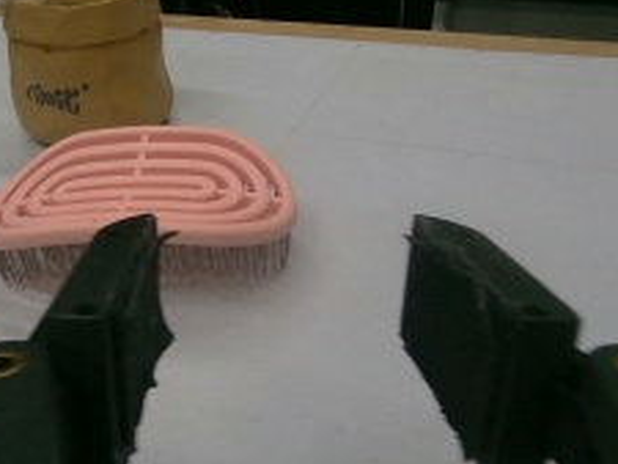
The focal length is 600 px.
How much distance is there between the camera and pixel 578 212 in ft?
0.843

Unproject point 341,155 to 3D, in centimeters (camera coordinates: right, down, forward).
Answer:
(1.5, -3.8, 30.0)

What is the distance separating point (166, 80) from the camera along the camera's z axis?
0.315 metres

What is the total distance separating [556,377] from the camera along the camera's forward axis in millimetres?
78

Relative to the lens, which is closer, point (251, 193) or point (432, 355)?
point (432, 355)

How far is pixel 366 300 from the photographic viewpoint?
213 millimetres

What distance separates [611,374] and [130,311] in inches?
2.30

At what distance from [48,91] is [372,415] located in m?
0.219

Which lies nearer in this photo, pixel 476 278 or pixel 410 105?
pixel 476 278

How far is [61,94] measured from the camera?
0.281 meters

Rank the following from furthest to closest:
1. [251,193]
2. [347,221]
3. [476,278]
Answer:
[347,221], [251,193], [476,278]

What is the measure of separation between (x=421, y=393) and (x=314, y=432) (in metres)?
0.034

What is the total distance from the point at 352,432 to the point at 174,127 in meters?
0.138

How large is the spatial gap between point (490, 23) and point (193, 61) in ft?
4.635

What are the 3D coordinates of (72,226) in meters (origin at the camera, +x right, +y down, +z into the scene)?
(-0.079, -0.002, 0.192)

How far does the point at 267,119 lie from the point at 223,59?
0.357ft

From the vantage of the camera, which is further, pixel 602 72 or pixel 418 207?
pixel 602 72

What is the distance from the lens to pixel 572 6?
156.0 centimetres

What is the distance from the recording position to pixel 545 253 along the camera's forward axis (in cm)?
23.4

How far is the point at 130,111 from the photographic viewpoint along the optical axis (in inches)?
11.54

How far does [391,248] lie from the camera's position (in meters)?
0.238

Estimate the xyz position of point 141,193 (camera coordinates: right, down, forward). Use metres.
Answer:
(-0.061, -0.014, 0.213)

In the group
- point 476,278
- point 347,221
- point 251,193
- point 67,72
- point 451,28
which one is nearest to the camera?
point 476,278
